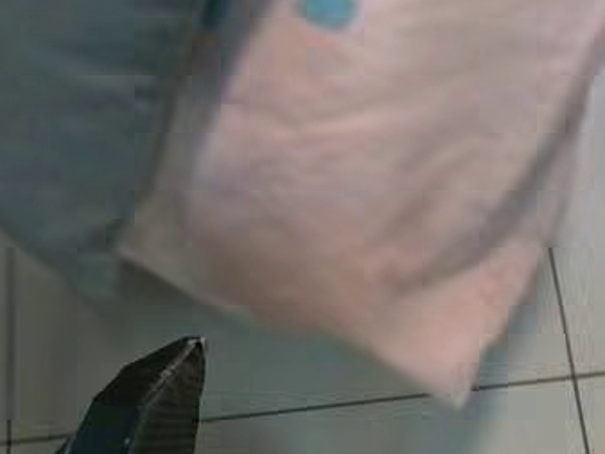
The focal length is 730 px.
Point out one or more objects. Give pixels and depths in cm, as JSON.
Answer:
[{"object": "pink pillow", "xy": [403, 135], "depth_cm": 32.7}]

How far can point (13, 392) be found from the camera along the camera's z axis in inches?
32.61

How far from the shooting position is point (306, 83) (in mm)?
315

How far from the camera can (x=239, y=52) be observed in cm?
31.0

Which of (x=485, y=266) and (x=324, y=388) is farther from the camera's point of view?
(x=324, y=388)

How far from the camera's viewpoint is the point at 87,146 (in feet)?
0.862

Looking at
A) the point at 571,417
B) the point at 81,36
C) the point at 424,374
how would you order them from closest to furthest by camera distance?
the point at 81,36
the point at 424,374
the point at 571,417

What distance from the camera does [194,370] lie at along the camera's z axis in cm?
10.9

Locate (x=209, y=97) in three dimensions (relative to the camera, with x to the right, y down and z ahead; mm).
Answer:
(-38, -53, 309)

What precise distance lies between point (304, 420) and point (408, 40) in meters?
0.540

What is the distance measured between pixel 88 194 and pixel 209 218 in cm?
5.6

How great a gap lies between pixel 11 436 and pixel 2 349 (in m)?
0.098

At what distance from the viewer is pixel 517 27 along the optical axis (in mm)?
356

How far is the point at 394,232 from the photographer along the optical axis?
1.041 ft

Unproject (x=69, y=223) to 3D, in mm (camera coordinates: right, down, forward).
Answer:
(-83, -1, 271)

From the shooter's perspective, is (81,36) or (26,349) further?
(26,349)

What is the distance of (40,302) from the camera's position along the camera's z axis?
2.800 feet

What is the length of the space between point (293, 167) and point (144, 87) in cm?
7.3
